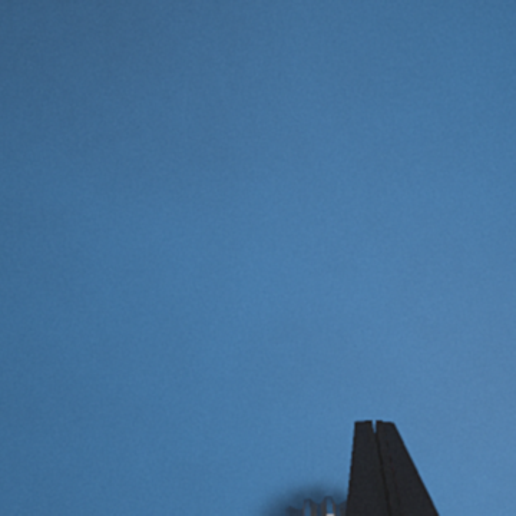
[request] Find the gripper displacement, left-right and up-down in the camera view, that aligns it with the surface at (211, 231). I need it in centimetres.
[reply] left: 5.8; up: 3.1
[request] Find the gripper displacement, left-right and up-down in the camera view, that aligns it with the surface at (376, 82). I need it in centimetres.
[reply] right: 0.8; up: 8.8
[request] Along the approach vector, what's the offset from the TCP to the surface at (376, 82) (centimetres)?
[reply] 9.0
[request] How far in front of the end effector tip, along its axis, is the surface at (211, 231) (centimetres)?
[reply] 8.5
